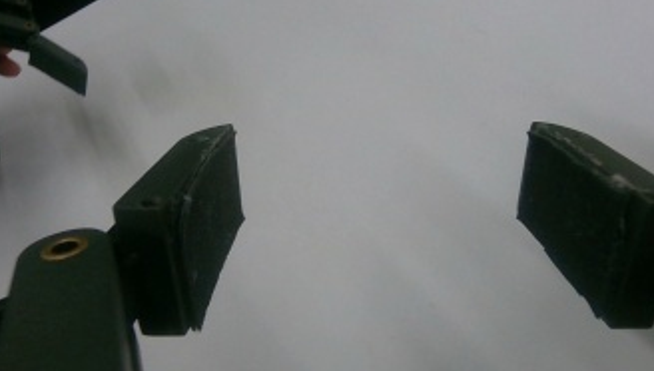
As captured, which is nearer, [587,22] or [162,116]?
[587,22]

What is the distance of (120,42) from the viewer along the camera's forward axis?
413 mm

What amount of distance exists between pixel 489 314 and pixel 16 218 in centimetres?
30.9

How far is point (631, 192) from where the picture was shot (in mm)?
70

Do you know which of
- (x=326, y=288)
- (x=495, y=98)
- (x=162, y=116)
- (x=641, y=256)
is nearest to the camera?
(x=641, y=256)

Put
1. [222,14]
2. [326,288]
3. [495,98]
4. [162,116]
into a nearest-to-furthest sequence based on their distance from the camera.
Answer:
[326,288]
[495,98]
[162,116]
[222,14]

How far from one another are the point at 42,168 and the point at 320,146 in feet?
0.721

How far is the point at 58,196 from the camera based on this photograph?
30.9 cm

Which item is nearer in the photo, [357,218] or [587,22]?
[357,218]

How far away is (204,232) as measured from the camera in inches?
3.32

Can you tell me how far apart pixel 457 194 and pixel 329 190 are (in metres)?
0.069

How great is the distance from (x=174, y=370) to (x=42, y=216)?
0.539 ft

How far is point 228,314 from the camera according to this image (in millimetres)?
217

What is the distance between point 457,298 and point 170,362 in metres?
0.137

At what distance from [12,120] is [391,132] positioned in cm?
34.1

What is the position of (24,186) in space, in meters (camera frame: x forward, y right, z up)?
(0.326, -0.219, 0.000)

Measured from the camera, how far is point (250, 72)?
324mm

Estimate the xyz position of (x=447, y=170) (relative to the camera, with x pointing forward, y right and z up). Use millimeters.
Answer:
(224, 64, 8)

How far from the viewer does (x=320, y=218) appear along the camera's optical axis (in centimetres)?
23.2

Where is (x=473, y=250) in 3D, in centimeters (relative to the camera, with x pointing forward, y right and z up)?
(19.6, 6.7, -3.0)

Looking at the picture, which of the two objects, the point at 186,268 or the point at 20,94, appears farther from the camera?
the point at 20,94

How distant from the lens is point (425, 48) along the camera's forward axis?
0.282m

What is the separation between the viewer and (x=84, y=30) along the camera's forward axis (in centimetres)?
45.4
